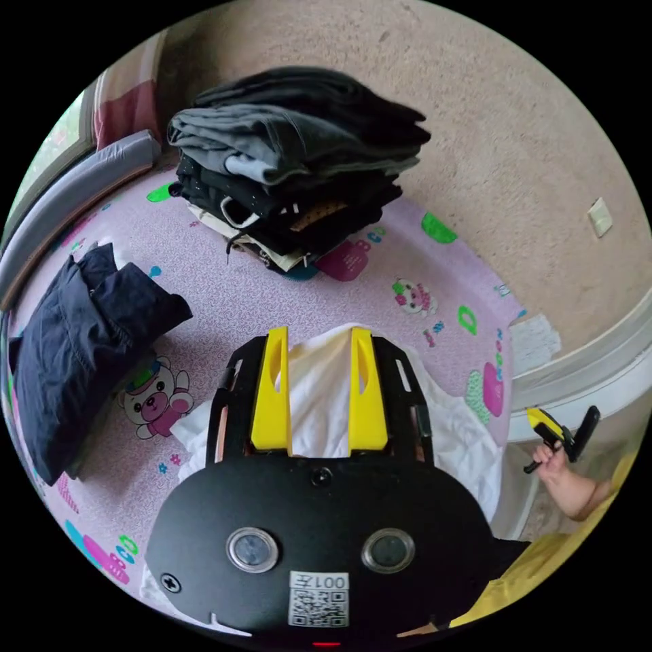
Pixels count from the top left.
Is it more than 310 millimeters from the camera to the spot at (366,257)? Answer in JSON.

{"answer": true}

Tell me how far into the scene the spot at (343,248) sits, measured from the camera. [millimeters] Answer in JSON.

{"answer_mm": 399}

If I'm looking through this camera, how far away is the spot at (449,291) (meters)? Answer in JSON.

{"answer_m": 0.461}

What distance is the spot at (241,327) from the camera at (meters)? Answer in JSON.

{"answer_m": 0.264}

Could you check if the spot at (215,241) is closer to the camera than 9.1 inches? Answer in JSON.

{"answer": false}

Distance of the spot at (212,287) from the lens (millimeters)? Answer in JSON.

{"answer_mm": 274}

